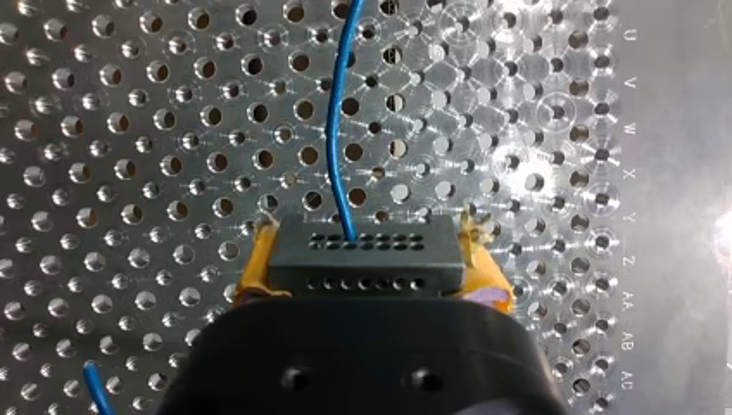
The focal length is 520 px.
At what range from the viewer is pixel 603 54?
0.747 feet

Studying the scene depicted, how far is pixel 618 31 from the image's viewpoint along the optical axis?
228mm

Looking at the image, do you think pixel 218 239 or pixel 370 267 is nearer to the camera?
pixel 370 267

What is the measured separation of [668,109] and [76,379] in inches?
11.82

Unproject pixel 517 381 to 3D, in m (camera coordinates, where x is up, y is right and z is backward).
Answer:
(-0.023, 0.021, -0.074)

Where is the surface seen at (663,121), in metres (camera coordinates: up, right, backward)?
(0.045, 0.134, -0.236)

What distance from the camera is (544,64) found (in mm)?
227

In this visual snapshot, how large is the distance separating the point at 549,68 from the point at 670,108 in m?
0.060

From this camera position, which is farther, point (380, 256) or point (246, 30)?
point (246, 30)

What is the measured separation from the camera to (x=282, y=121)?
0.229 meters

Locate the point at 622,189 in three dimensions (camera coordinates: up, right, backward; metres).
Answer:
(0.015, 0.116, -0.238)

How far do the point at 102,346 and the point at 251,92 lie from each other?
0.448ft

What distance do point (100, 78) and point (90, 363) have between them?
0.130m

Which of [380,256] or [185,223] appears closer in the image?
[380,256]

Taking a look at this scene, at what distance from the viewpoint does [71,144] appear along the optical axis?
0.229 meters

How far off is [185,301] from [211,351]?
0.575 ft

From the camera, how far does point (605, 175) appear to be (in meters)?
0.236

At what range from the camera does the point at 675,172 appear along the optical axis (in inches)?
9.52

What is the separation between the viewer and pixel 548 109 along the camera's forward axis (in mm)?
230

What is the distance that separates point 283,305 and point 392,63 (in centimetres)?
16.3

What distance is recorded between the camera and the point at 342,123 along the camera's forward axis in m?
0.229
